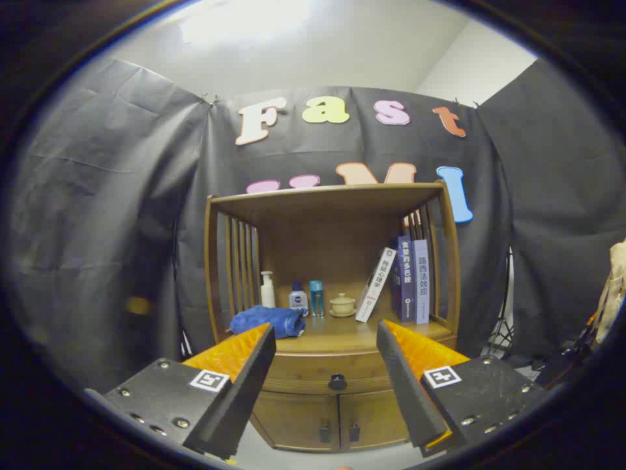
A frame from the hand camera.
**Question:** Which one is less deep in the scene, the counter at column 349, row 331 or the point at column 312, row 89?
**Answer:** the counter at column 349, row 331

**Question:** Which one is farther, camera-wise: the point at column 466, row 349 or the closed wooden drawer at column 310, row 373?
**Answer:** the point at column 466, row 349

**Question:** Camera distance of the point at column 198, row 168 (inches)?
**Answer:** 33.3 inches

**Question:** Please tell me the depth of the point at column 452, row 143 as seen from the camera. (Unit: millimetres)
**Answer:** 874 millimetres

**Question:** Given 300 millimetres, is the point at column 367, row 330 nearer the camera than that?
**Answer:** nope

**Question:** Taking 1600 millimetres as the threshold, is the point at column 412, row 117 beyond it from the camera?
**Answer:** nope

